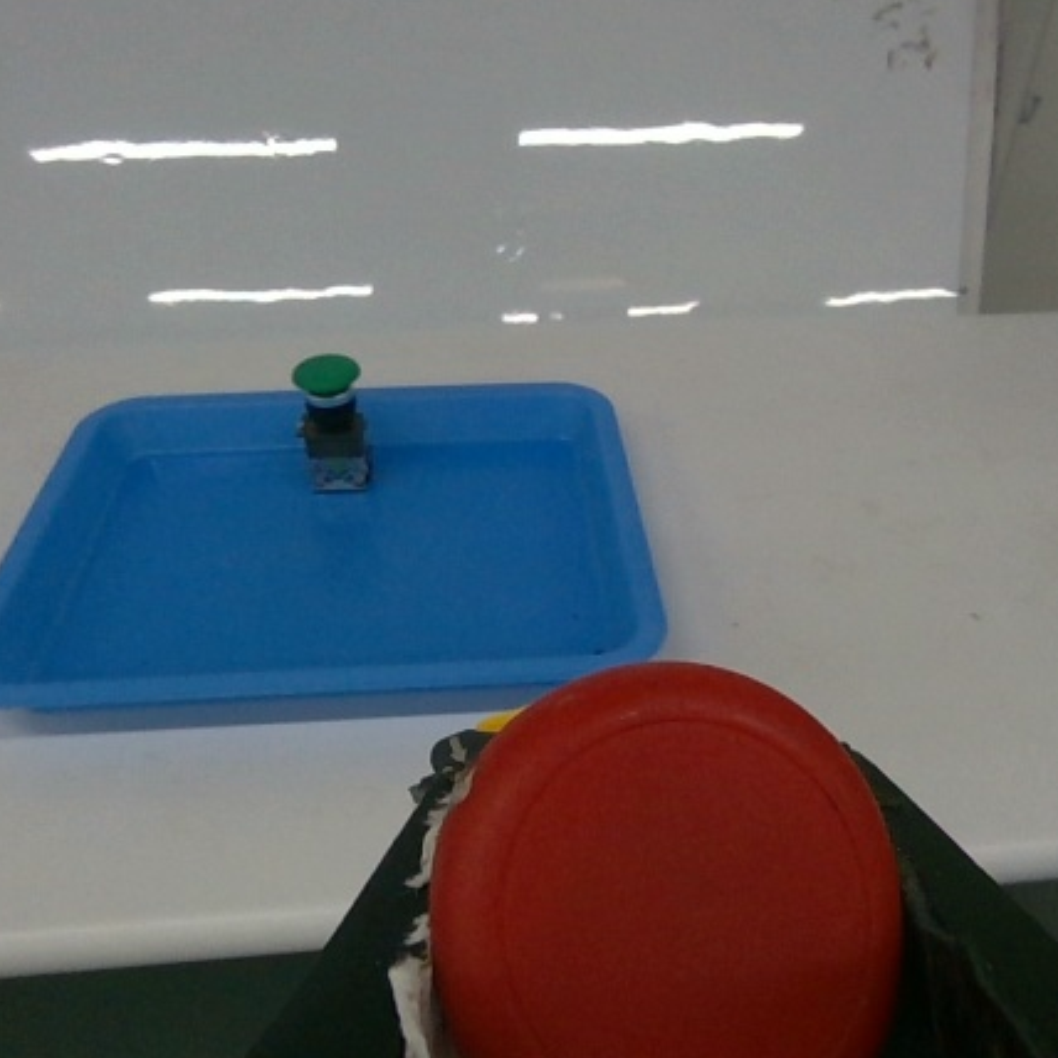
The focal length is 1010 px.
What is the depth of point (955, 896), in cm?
7.2
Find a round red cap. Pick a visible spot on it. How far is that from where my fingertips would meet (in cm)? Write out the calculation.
Where the fingertips would meet: pixel (654, 807), depth ≈ 10.0 cm
Round red cap: pixel (666, 873), depth ≈ 7.1 cm
Ahead = object depth - fingertip depth = 7.1 - 10.0 = -2.9 cm
Right of the fingertips ≈ -0.2 cm
Down from the fingertips ≈ -0.2 cm
Total distance = √(ahead² + right² + down²) = √((-2.9)² + (-0.2)² + (-0.2)²) = 2.9 cm
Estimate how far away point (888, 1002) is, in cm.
7.2
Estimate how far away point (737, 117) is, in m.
0.762
